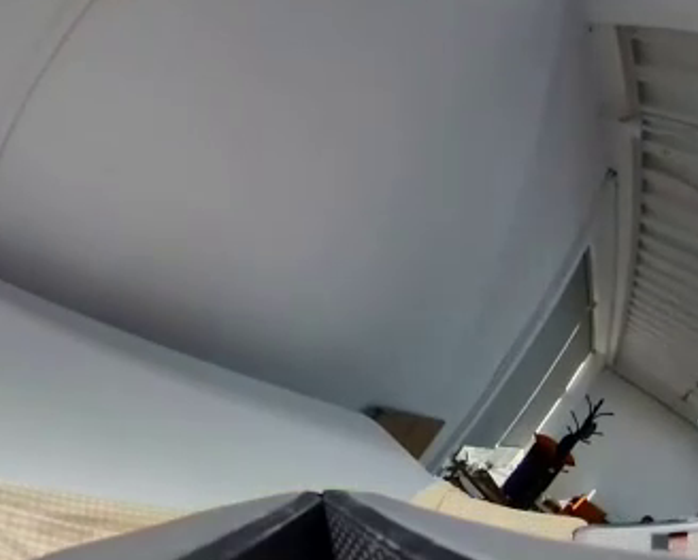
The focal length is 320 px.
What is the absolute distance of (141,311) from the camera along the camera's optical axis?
496 mm

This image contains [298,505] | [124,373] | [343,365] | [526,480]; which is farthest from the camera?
[526,480]

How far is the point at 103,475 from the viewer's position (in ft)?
0.624

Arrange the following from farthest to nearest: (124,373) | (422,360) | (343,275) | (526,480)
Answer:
(526,480) > (422,360) > (343,275) > (124,373)

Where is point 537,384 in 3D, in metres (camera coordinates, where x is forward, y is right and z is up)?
(2.928, 1.938, -0.996)

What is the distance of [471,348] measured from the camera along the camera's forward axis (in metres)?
1.292

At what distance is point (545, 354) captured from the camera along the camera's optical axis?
8.825 ft

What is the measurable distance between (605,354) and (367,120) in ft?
17.863

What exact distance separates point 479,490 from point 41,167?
2.291 meters

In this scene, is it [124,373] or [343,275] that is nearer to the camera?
[124,373]

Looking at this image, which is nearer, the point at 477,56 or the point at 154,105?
the point at 154,105

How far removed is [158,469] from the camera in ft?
0.778

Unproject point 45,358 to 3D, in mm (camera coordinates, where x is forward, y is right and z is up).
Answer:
(260, -333, -73)

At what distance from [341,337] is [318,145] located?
45.7 cm

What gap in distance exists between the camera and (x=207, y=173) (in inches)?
20.07

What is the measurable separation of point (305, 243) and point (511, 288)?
3.367 feet

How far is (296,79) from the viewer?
0.547 metres

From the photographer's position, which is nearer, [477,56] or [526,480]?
[477,56]

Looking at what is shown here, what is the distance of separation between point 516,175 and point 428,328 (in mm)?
604

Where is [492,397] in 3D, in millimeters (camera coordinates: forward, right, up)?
(1611, 798, -616)

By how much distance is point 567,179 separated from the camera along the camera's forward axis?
1311 mm

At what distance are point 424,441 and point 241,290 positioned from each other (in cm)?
114.5

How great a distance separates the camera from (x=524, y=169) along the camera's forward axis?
3.494 ft
